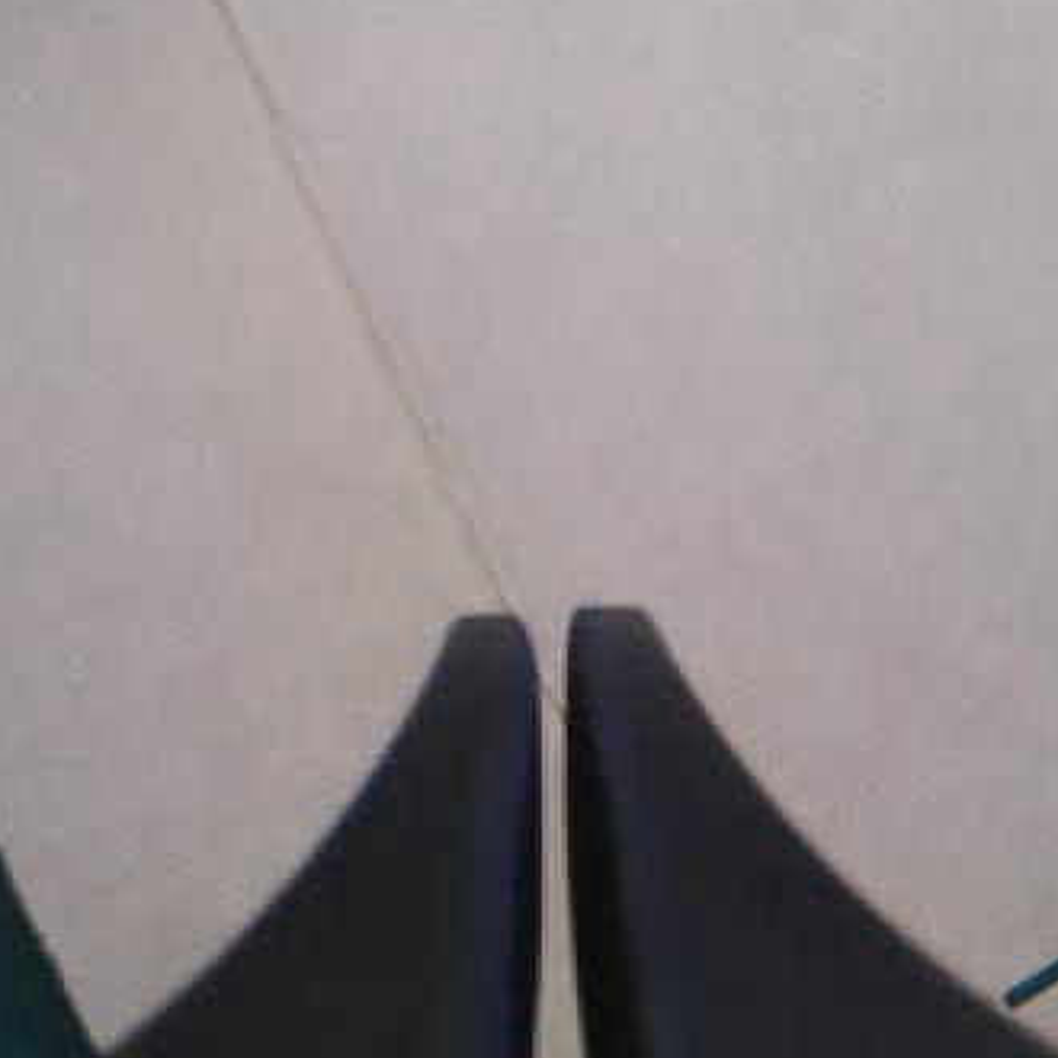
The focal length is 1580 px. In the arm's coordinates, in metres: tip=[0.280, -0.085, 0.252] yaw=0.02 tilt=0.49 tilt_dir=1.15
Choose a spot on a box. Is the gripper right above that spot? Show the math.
Box: at (812, 264)
Going straight down, the gripper lands at: (340, 564)
Gap right in the picture ≈ 0.091 m
Gap up in the picture ≈ 0.053 m
Picture right, in the arm's axes = (cos(yaw), sin(yaw)) = (cos(0.02), sin(0.02)) = (1.000, 0.020)
Picture up, in the arm's axes = (-sin(yaw), cos(yaw)) = (-0.020, 1.000)
Move = gap right * picture right + gap up * picture up = 0.091 * (1.000, 0.020) + 0.053 * (-0.020, 1.000) = (0.090, 0.055) m
Target = tip + move = (0.280, -0.085) + (0.090, 0.055) = (0.370, -0.030) m
Distance to move = sqrt(0.090^2 + 0.055^2) = 0.105 m
Lined up (within 0.02 m)? 0.105 >= 0.02, so no
